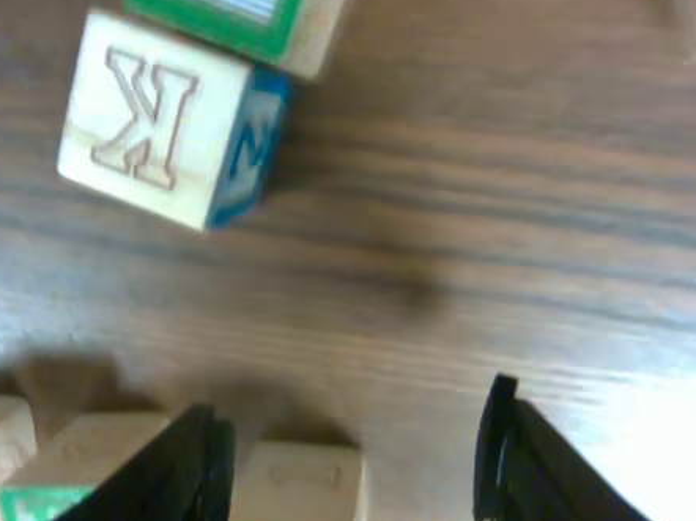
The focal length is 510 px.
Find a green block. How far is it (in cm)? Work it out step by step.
Location: (227, 2)
Edges: (139, 13), (299, 13)
Size in pixels = 299 - 139 = 160 px
Actual size ≈ 2.7 cm
Distance from the camera = focal length × actual size / size in pixels = 510 × 2.7 / 160 = 8.6 cm
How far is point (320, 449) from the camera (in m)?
0.130
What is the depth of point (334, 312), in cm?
12.3
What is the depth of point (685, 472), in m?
0.117
